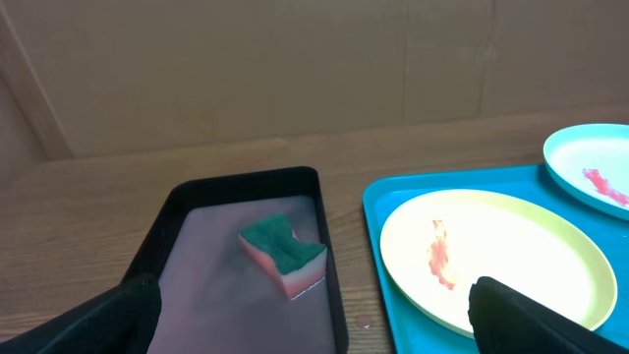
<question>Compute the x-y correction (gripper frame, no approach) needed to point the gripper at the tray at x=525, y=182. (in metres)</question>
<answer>right by 0.266 meters, down by 0.110 meters</answer>
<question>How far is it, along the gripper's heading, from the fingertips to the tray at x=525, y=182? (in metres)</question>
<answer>around 0.288 meters</answer>
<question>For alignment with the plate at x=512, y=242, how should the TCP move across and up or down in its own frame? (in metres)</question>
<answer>right by 0.196 meters, down by 0.124 meters</answer>
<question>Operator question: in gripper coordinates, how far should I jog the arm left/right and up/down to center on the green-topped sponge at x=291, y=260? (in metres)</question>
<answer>left by 0.022 meters, down by 0.125 meters</answer>
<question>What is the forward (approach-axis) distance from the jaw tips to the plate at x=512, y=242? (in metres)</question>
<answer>around 0.184 meters</answer>
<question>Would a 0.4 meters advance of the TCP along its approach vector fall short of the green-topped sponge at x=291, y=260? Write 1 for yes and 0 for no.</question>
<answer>0</answer>
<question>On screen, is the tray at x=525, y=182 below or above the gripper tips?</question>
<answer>above</answer>
